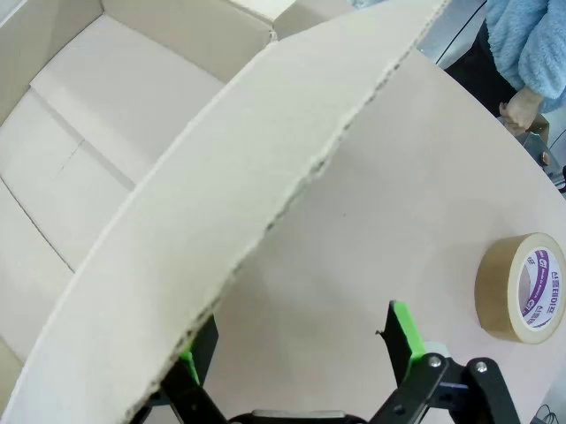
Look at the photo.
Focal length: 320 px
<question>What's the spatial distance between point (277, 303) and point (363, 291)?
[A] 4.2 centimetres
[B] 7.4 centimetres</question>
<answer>B</answer>
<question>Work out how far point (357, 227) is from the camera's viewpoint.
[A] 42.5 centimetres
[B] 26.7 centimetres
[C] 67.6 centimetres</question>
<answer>B</answer>
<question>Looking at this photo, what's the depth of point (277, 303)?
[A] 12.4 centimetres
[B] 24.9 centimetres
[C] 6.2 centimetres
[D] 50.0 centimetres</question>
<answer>B</answer>
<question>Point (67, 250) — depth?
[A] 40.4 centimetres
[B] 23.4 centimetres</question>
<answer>B</answer>
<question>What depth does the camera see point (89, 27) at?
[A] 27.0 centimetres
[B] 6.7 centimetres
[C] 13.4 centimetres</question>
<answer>A</answer>
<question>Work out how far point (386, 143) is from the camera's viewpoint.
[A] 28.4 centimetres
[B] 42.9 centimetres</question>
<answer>A</answer>
